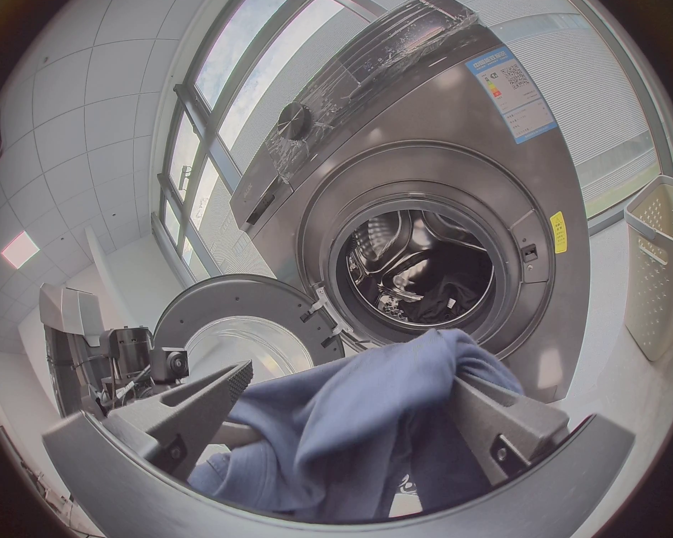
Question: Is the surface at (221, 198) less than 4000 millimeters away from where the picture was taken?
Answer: yes

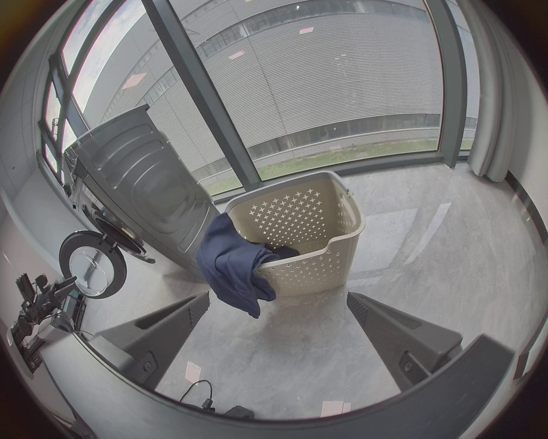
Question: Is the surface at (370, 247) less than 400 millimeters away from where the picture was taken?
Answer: no

